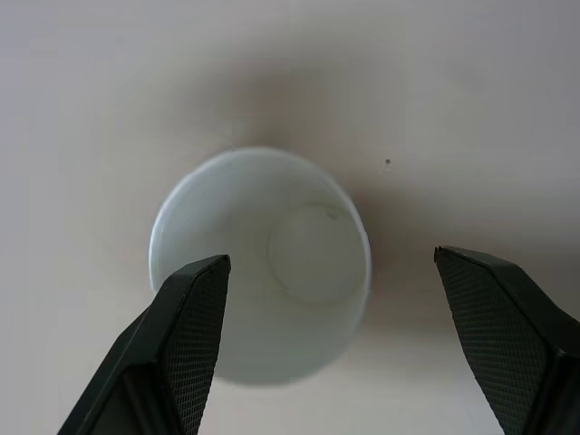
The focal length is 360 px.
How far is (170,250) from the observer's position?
0.12m

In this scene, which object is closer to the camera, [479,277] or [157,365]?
[157,365]

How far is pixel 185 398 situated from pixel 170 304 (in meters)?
0.02

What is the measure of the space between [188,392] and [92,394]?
19 mm

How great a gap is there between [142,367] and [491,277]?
0.07m

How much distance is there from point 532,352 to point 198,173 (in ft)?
0.31

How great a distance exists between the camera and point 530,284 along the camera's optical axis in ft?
0.24

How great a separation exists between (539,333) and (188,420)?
0.219 ft

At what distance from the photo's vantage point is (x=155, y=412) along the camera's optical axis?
0.06 metres

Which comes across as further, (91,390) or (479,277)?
(479,277)

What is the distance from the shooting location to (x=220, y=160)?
0.11 m

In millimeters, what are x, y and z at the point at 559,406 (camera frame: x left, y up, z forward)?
(-47, -33, 61)

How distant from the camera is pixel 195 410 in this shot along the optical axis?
7.3cm

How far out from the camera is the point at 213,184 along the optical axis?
11.6 cm

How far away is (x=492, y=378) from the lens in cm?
7.7

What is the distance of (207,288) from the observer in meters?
0.09

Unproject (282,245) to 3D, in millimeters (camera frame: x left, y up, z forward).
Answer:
(4, -13, 180)

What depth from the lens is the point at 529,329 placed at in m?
0.06

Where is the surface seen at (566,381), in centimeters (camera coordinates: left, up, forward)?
(-4.7, -2.8, 6.0)

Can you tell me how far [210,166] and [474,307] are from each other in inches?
3.34
